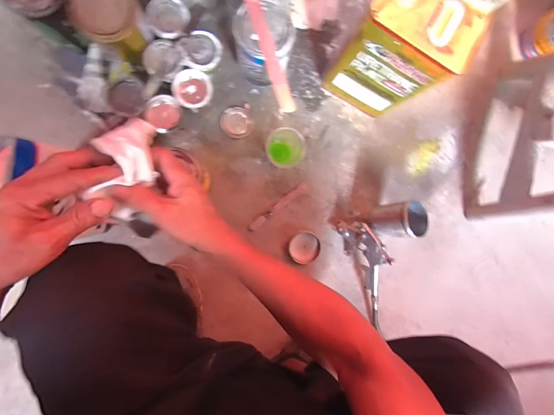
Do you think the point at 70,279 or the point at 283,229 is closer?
the point at 70,279

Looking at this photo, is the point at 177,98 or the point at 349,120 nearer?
the point at 177,98

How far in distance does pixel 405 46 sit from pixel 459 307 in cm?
64.1

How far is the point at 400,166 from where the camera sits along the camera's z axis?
0.646 m

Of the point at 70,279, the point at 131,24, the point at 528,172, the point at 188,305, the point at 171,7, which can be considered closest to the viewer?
the point at 70,279

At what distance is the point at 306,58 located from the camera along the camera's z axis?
603 mm

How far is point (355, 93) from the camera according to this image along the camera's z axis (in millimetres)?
572

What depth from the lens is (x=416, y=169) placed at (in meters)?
0.652

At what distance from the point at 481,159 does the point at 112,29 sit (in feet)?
2.957

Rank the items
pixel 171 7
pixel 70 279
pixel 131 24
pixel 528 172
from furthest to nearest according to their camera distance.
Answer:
pixel 528 172, pixel 171 7, pixel 131 24, pixel 70 279

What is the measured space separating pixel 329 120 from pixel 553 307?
79.5 centimetres

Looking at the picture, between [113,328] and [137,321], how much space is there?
0.088ft

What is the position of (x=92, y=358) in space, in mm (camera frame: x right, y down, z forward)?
(-199, 163, 280)

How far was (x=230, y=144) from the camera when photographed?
59.1 centimetres

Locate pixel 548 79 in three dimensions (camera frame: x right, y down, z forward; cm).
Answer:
(60.3, -28.5, 57.6)

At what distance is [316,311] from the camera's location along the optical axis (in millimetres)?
292

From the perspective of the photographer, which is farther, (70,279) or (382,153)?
(382,153)

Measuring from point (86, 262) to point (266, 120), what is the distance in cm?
44.4

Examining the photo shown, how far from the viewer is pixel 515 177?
577 mm

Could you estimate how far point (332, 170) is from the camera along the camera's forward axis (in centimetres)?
62.6

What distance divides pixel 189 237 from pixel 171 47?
16.43 inches

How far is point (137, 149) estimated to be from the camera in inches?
10.82

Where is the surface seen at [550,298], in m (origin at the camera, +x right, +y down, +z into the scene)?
(0.743, 0.249, 0.705)
